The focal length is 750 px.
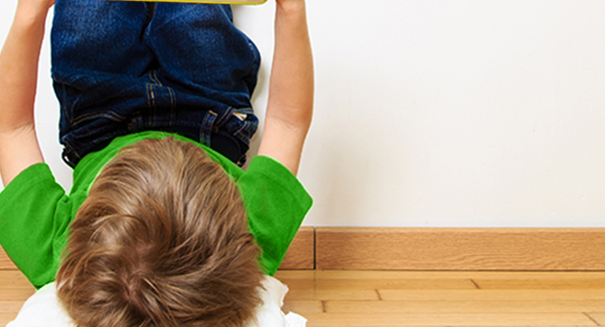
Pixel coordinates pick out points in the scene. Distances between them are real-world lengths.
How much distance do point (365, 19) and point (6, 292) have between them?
639 millimetres

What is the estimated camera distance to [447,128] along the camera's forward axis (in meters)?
1.18

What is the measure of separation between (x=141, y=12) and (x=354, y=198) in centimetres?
43

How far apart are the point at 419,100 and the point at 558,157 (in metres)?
0.25

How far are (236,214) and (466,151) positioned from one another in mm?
535

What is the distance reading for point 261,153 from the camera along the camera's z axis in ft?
3.26

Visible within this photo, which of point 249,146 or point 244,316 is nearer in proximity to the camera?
point 244,316

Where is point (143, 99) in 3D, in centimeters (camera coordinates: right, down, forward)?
(-22, -9, 105)

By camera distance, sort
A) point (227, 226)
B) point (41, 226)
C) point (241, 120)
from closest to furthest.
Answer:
point (227, 226) → point (41, 226) → point (241, 120)

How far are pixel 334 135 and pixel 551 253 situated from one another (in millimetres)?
394

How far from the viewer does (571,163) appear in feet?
3.86

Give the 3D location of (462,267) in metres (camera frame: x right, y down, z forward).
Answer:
(0.25, 0.17, 1.18)

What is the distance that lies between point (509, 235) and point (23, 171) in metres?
0.71

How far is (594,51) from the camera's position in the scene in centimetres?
116

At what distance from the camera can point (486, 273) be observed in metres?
1.16

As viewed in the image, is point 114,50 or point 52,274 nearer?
point 52,274

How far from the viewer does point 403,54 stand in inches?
46.0

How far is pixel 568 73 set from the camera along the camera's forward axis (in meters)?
1.16

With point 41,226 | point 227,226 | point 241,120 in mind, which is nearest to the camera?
point 227,226

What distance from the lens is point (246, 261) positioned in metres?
0.74

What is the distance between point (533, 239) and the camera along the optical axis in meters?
1.17

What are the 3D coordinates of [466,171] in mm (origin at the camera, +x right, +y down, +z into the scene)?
(263, 13, 1185)

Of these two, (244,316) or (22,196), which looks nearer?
(244,316)
